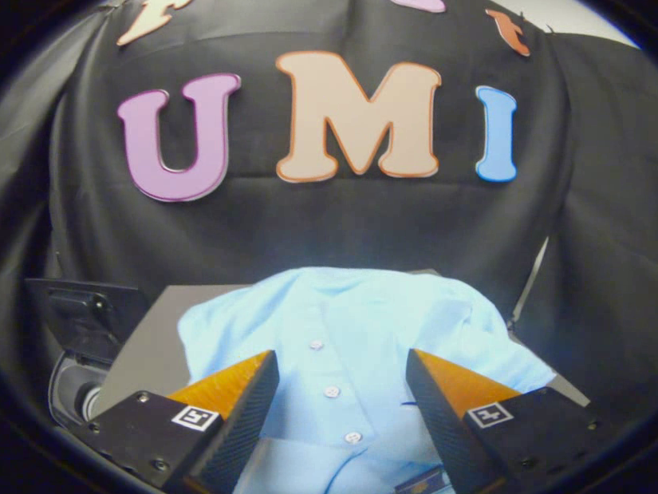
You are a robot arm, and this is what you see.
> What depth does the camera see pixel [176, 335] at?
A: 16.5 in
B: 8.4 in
B: 8.4 in
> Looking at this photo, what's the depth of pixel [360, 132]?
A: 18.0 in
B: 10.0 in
A: 18.0 in
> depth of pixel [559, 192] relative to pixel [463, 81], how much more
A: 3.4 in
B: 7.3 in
B: 7.3 in
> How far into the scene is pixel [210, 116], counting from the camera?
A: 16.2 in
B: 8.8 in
A: 16.2 in
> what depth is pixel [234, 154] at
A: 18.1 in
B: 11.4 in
A: 18.1 in
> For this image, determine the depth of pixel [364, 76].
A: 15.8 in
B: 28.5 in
A: 15.8 in
